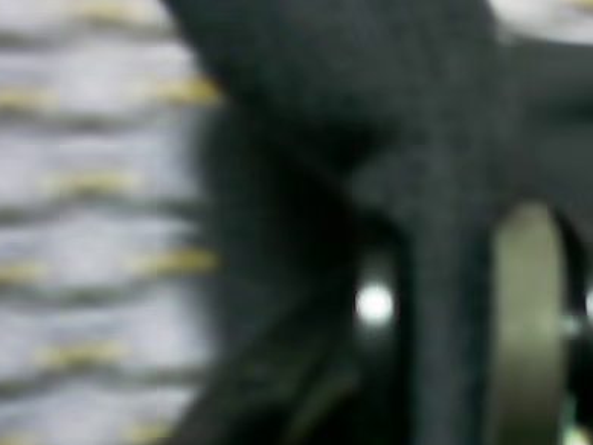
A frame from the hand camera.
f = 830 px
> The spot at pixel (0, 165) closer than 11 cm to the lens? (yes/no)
No
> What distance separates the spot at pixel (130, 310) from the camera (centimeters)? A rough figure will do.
Maybe 20 cm.
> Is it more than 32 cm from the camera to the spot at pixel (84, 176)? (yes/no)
No
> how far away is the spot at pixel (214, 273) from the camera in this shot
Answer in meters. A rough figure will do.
Close to 0.20 m.
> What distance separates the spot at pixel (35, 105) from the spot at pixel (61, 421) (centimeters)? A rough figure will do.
Straight line: 7 cm.
